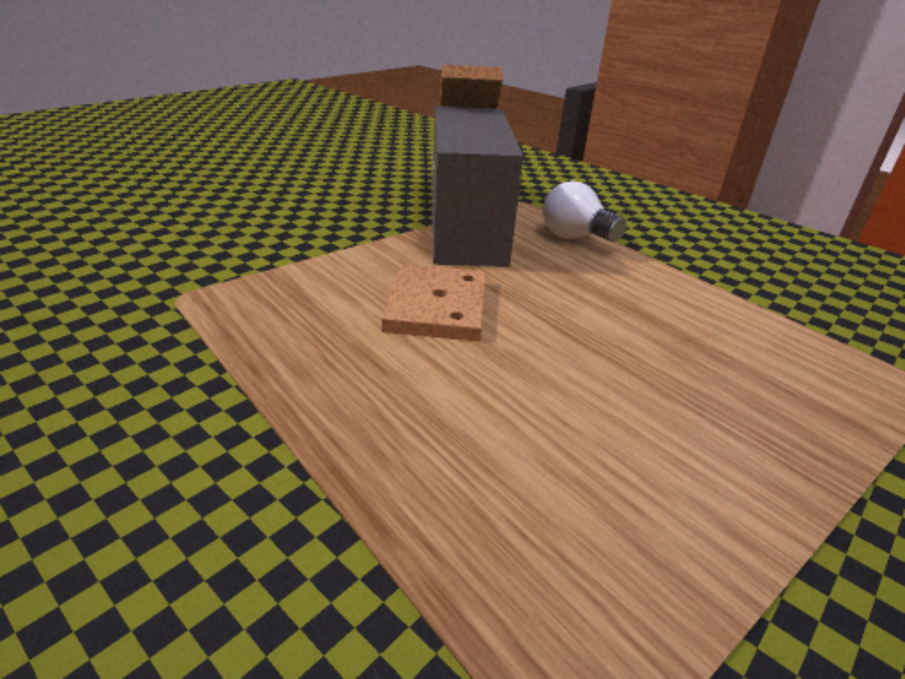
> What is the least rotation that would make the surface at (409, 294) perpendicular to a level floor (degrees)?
Approximately 90°.
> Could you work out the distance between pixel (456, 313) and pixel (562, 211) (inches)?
Approximately 4.9 inches.
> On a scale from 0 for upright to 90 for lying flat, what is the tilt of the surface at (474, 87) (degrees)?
Approximately 36°.
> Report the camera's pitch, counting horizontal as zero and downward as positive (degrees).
Approximately 34°.
